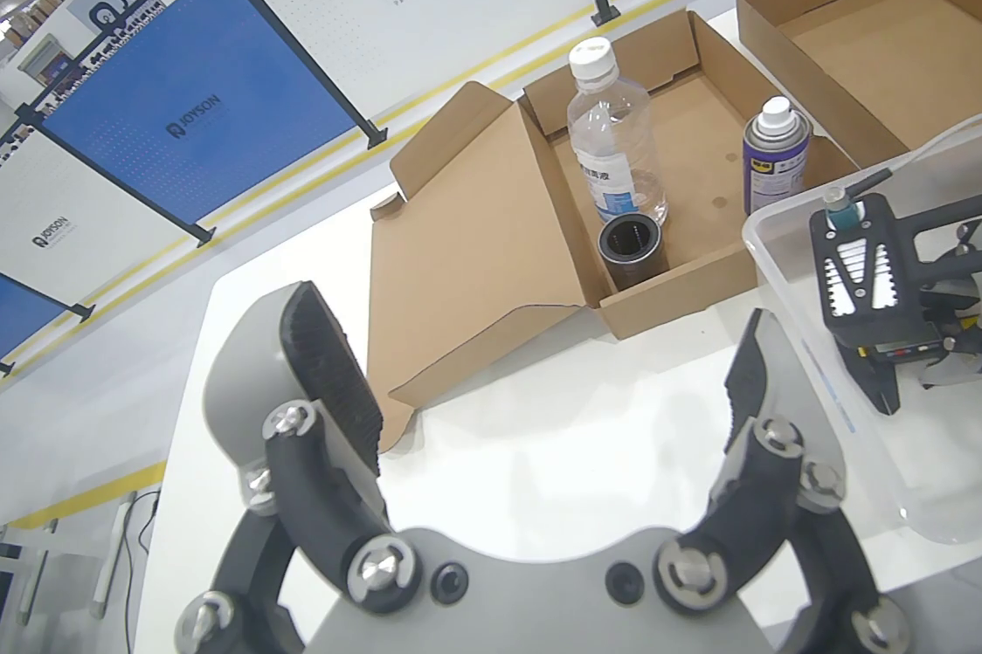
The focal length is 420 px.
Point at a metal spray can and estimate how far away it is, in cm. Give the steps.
Pixel: (773, 156)
Edges: (743, 156), (806, 156)
Apparent size = 806 − 743 = 63 px
Actual size ≈ 4.3 cm
Depth = focal length × actual size / apparent size = 420 × 4.3 / 63 = 28.7 cm
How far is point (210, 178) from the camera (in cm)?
260.5
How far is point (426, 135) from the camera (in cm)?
52.7
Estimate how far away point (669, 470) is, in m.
0.304
